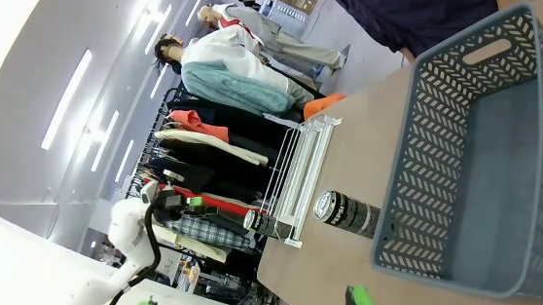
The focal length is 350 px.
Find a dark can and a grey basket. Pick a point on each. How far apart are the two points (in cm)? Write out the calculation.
Dark can: pixel (345, 212), depth: about 55.9 cm
Grey basket: pixel (436, 152), depth: about 43.6 cm
Offset across the image: about 13.5 cm
Depth offset = 55.9 - 43.6 = 12.3 cm
Straight-line distance = sqrt(offset across the image^2 + depth offset^2) = sqrt(13.5^2 + 12.3^2) = 18.3 cm
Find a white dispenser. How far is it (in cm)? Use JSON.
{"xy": [301, 171], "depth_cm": 108.9}
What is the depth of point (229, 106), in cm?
227.2
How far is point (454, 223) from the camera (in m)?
0.444
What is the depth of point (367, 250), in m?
0.632
